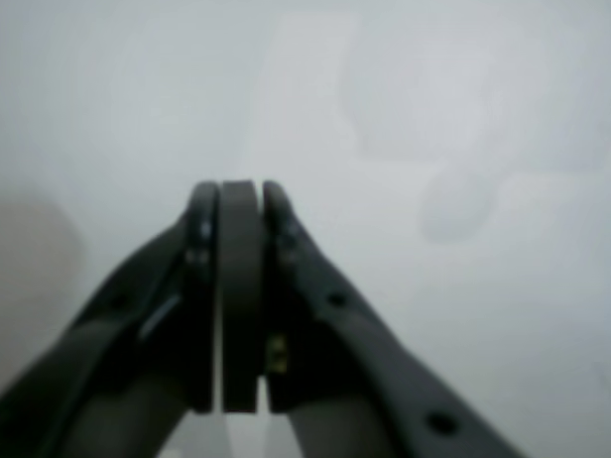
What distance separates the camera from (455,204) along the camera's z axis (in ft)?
0.564

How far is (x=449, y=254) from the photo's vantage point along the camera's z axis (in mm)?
170

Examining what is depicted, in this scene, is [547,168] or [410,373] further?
[547,168]

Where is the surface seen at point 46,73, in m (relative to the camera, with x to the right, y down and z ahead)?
(-0.093, -0.056, 0.184)

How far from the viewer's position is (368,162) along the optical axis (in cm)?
17.5

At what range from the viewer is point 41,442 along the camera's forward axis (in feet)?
0.181

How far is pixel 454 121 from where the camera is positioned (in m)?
0.176

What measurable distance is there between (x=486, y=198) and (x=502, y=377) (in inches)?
2.08

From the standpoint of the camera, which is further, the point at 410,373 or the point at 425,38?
the point at 425,38

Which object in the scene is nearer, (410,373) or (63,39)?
(410,373)

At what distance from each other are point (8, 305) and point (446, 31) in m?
0.171

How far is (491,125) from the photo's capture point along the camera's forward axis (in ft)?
0.574

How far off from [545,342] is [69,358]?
14.0 centimetres

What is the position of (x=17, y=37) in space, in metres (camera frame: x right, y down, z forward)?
(-0.105, -0.070, 0.186)

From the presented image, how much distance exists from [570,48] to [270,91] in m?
0.093

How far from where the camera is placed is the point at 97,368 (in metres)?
0.067

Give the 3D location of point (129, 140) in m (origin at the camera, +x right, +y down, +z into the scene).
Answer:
(-0.060, -0.030, 0.179)

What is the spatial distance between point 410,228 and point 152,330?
0.355ft

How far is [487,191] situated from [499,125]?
21mm

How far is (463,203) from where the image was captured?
0.172 m

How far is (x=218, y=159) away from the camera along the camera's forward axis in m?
0.177
